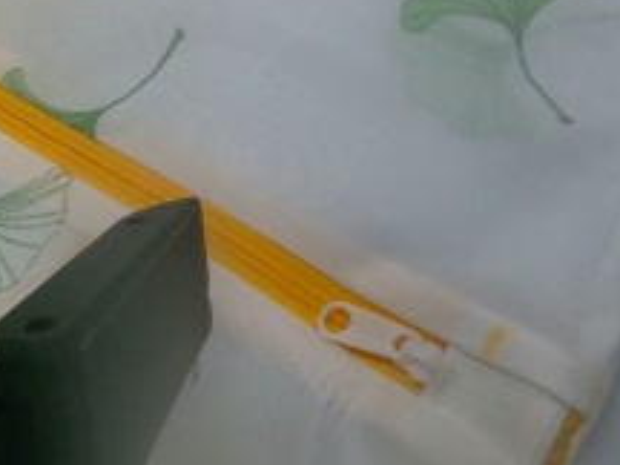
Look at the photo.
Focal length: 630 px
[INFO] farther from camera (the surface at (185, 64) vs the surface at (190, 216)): The surface at (185, 64)
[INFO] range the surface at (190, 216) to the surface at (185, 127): 6.9 centimeters
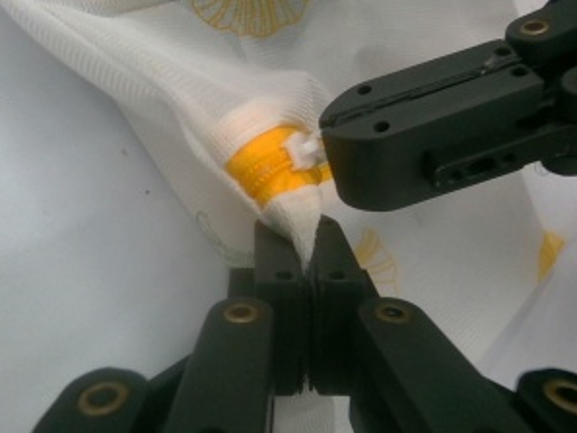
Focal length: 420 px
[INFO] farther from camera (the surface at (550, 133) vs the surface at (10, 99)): The surface at (10, 99)
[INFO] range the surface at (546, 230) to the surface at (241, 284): 20.6 centimeters
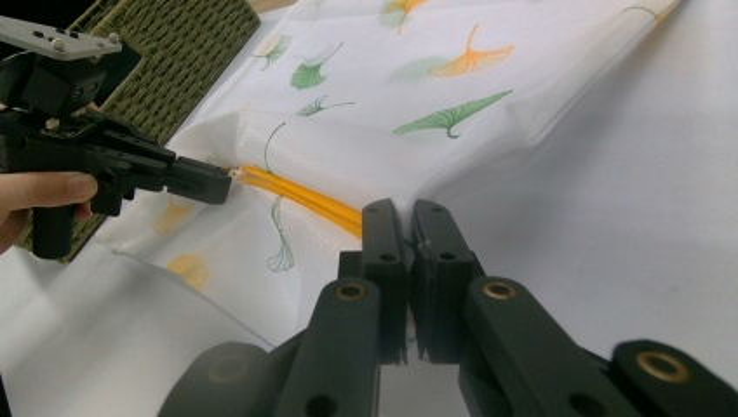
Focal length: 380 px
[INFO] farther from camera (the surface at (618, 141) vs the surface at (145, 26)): The surface at (145, 26)
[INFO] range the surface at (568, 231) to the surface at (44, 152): 29.2 centimeters
